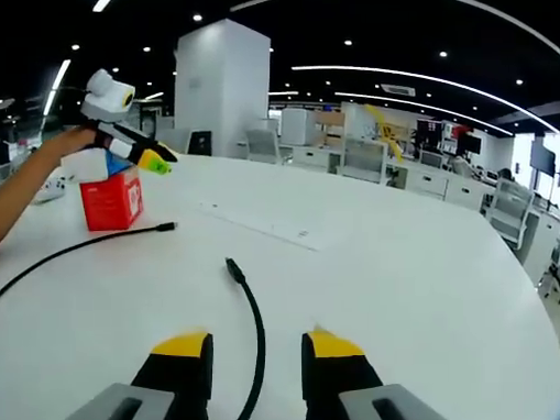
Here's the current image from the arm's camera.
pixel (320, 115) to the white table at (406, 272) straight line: 2.89 metres
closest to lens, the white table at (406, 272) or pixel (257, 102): the white table at (406, 272)
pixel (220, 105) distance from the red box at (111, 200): 2.57 metres
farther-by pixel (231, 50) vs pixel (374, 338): 2.22 metres
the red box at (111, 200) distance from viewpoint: 0.30 metres
